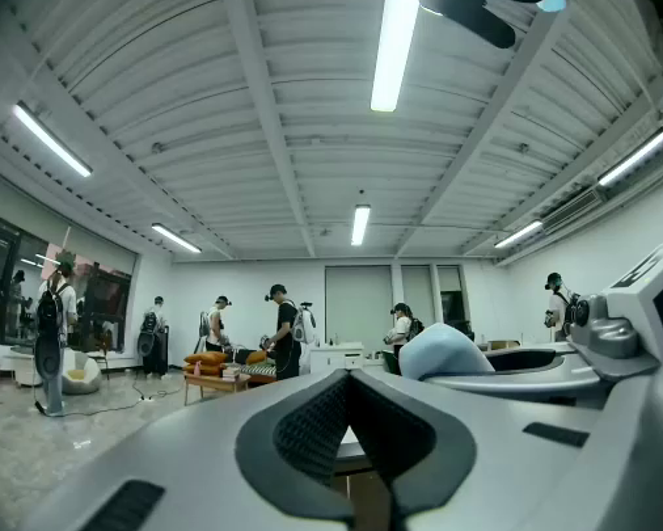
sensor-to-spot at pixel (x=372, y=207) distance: 2.81 metres
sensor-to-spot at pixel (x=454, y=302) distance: 4.16 metres
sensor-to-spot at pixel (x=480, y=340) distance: 3.63 metres
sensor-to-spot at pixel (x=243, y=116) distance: 1.43 metres
